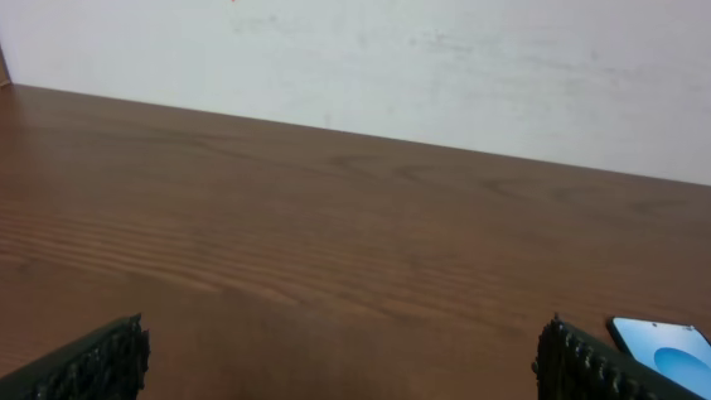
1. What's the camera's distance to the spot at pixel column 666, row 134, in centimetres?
60 centimetres
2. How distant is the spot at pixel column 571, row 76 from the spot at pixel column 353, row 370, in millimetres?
497 millimetres
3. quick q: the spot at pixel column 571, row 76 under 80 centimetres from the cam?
yes
